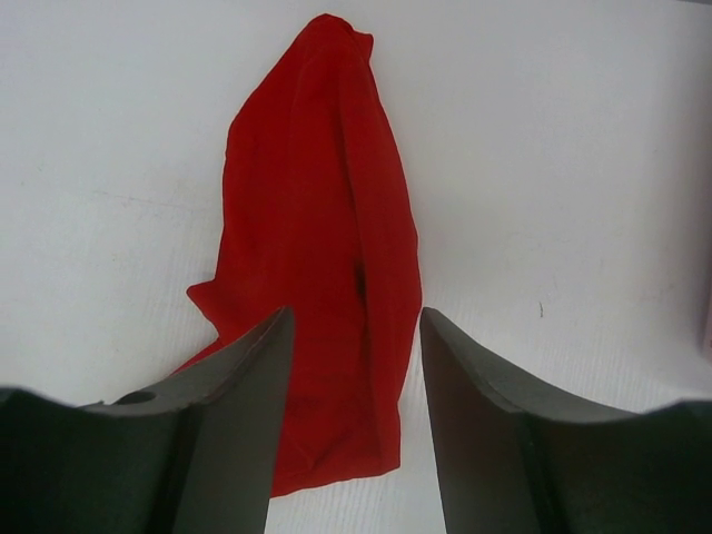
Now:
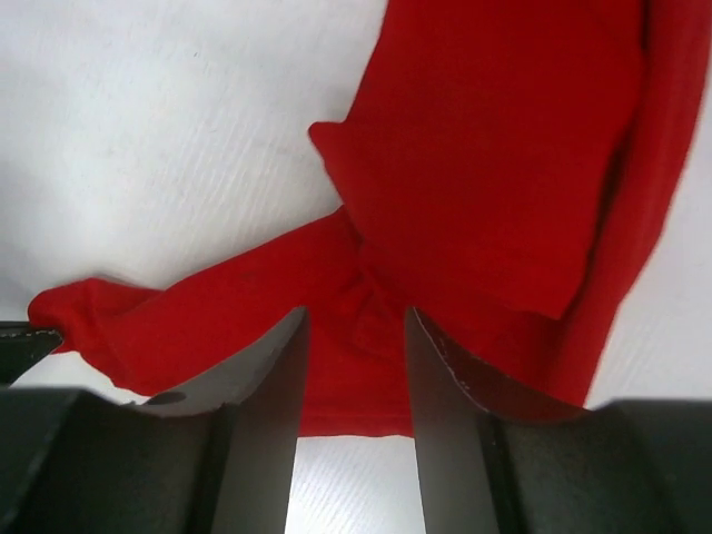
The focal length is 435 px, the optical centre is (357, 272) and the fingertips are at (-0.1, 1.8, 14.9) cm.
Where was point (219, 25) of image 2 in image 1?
[125, 239]
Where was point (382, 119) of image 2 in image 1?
[234, 273]
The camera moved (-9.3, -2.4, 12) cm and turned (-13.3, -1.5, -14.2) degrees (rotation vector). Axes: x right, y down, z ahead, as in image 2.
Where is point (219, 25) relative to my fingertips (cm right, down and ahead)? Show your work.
Same point in image 1: (125, 239)
Lens distortion: small
Corrected for the turn = (125, 239) rotated by (13.3, 1.5, 14.2) degrees = (154, 77)
Shift in x = 154 - 219 = -65 px
Pixels from centre = 154 - 357 = -203 px
Depth = (focal length * move right - pixels from centre * move ahead) / shift = (435 * (-9.3) - (-203) * 12) / (-65) = (-4045.5 - (-2436)) / (-65) = -1609.5 / (-65) = 24.8 cm
Right of the camera ≈ -7.9 cm
Down from the camera ≈ -14.3 cm
Offset = (right, down, depth) - fingertips = (-7.9, -14.3, 24.8) - (-0.1, 1.8, 14.9) = (-7.8, -16.1, 9.9) cm
Would closing now pinch that exact spot? no
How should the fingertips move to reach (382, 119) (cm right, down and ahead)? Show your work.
Same point in image 1: (234, 273)
Lens distortion: small
Corrected for the turn = (234, 273) rotated by (13.3, 1.5, 14.2) degrees = (258, 141)
Shift in x = 258 - 382 = -124 px
Pixels from centre = 258 - 357 = -99 px
Depth = (focal length * move right - pixels from centre * move ahead) / shift = (435 * (-9.3) - (-99) * 12) / (-124) = (-4045.5 - (-1188)) / (-124) = -2857.5 / (-124) = 23.0 cm
Right of the camera = (x - centre x) * depth / focal length = (382 - 357) * 23.0 / 435 = 1.3 cm
Down from the camera = (y - centre y) * depth / focal length = (119 - 272) * 23.0 / 435 = -8.1 cm
Offset = (right, down, depth) - fingertips = (1.3, -8.1, 23.0) - (-0.1, 1.8, 14.9) = (1.4, -9.9, 8.1) cm
Would closing now pinch that exact spot? no
